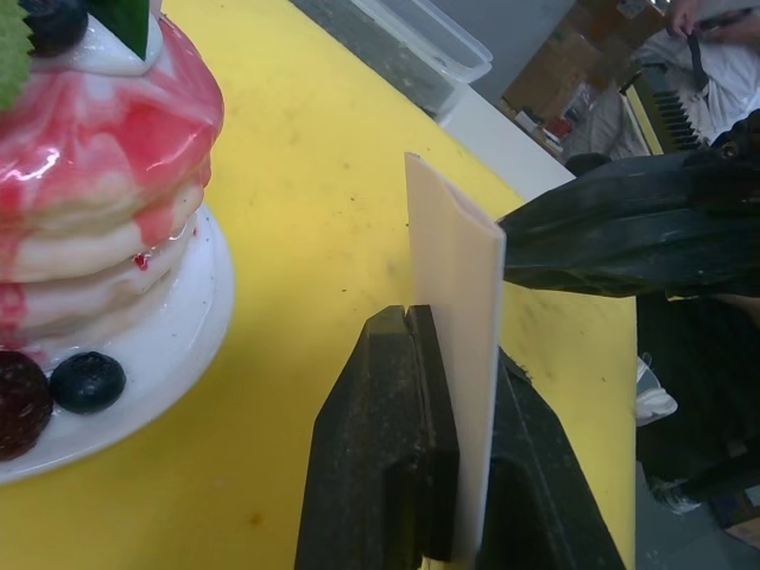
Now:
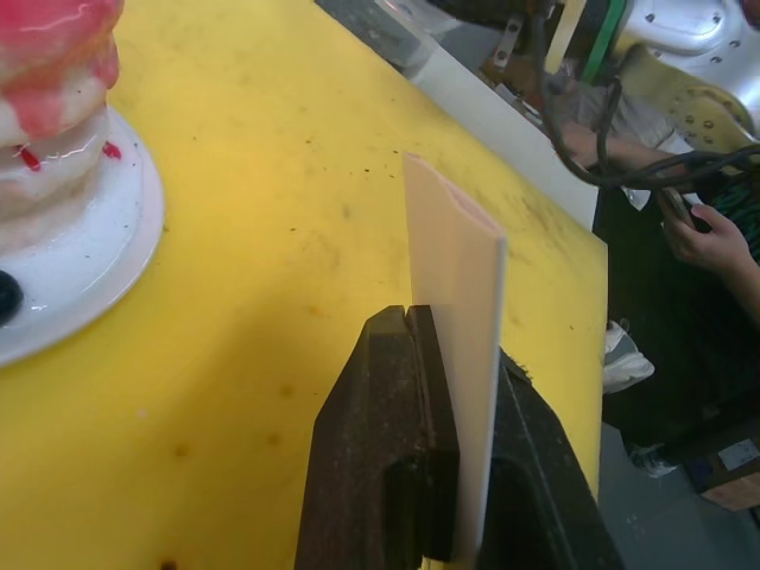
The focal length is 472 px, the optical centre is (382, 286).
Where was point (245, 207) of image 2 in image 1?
[300, 271]
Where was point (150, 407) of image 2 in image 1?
[229, 475]
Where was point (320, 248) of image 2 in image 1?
[367, 309]
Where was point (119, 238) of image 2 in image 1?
[199, 314]
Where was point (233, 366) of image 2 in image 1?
[297, 432]
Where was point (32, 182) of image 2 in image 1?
[141, 279]
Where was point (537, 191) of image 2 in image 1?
hidden
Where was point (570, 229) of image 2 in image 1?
hidden
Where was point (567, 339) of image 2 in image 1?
[596, 391]
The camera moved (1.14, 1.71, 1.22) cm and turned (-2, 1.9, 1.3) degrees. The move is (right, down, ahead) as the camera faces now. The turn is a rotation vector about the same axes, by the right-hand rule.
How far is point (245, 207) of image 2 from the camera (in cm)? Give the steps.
In image 1: (300, 271)
Lens distortion: small
Without the rotation = (300, 271) rotated by (2, -1.9, -1.3) degrees = (283, 256)
Disparity in y = 256 - 207 = 49 px
Pixels from centre = 256 - 286 = -30 px
Depth = (focal length × move down - pixels from centre × move ahead) / disparity = (472 × 1.71 - (-30) × 1.22) / 49 = (807.12 - (-36.6)) / 49 = 843.72 / 49 = 17.2 cm
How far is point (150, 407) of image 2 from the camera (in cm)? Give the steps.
In image 1: (229, 475)
Lens distortion: small
Without the rotation = (229, 475) rotated by (2, -1.9, -1.3) degrees = (218, 462)
Disparity in x = 218 - 150 = 68 px
Pixels from centre = 218 - 382 = -164 px
Depth = (focal length × move right - pixels from centre × move ahead) / disparity = (472 × 1.14 - (-164) × 1.22) / 68 = (538.08 - (-200.08)) / 68 = 738.16 / 68 = 10.9 cm
